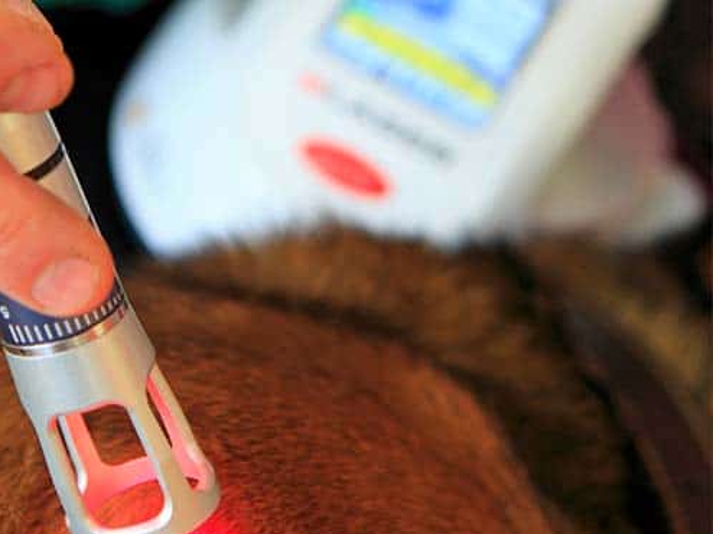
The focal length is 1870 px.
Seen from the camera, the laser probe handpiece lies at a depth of 33.2 cm.
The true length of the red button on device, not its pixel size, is 3.0 cm.
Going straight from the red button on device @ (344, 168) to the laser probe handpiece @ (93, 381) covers 27.6 cm.
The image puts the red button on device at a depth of 58.7 cm.
